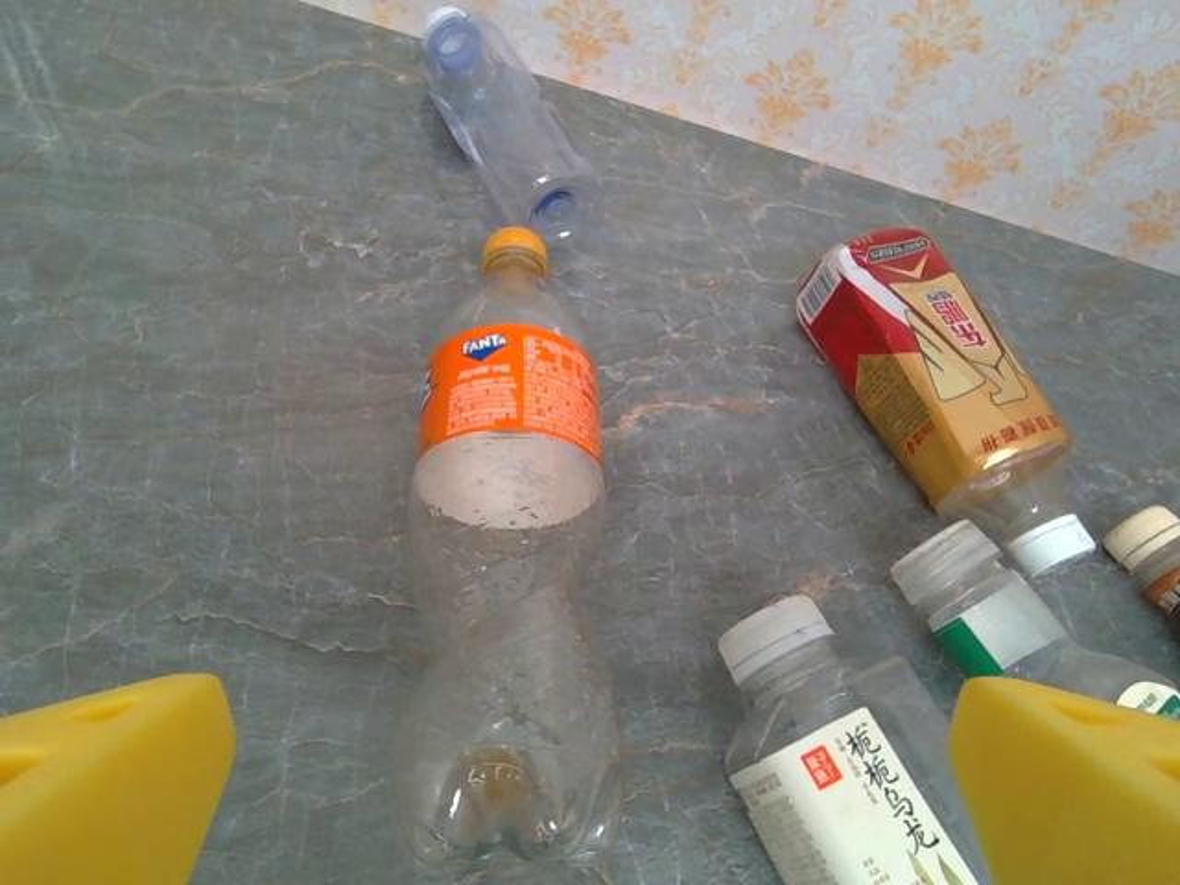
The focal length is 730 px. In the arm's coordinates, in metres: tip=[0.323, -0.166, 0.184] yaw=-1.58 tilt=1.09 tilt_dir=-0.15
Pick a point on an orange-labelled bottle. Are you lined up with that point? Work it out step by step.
Orange-labelled bottle: pixel (507, 395)
Spot straight below the gripper: (478, 834)
Offset right in the image ≈ -0.003 m
Offset up in the image ≈ 0.133 m
Image right, in the arm's axes = (cos(yaw), sin(yaw)) = (cos(-1.58), sin(-1.58)) = (-0.009, -1.000)
Image up, in the arm's axes = (-sin(yaw), cos(yaw)) = (1.000, -0.009)
Move = offset right × image right + offset up × image up = -0.003 × (-0.009, -1.000) + 0.133 × (1.000, -0.009) = (0.133, 0.002) m
Target = tip + move = (0.323, -0.166) + (0.133, 0.002) = (0.456, -0.164) m
Distance to move = √(0.133² + 0.002²) = 0.133 m
Lined up (within 0.02 m)? 0.133 ≥ 0.02, so no
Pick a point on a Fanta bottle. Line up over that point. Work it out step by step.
Fanta bottle: pixel (507, 480)
Spot straight below the gripper: (478, 834)
Offset right in the image ≈ -0.001 m
Offset up in the image ≈ 0.101 m
Image right, in the arm's axes = (cos(yaw), sin(yaw)) = (cos(-1.58), sin(-1.58)) = (-0.009, -1.000)
Image up, in the arm's axes = (-sin(yaw), cos(yaw)) = (1.000, -0.009)
Move = offset right × image right + offset up × image up = -0.001 × (-0.009, -1.000) + 0.101 × (1.000, -0.009) = (0.101, 0.000) m
Target = tip + move = (0.323, -0.166) + (0.101, 0.000) = (0.424, -0.166) m
Distance to move = √(0.101² + 0.000²) = 0.101 m
Lined up already (within 0.02 m)? 0.101 ≥ 0.02, so no
